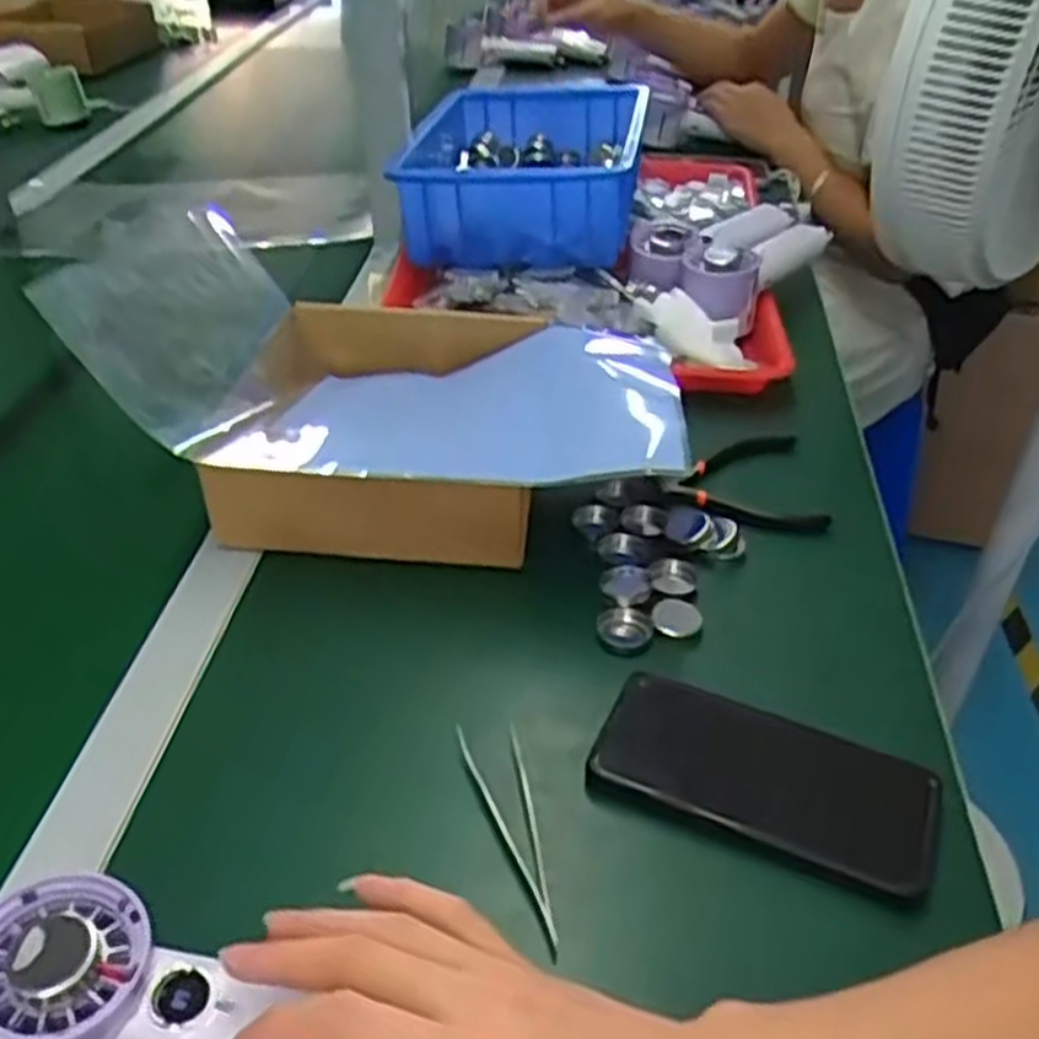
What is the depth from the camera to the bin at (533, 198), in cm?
92.4
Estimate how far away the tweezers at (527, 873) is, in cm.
45.1
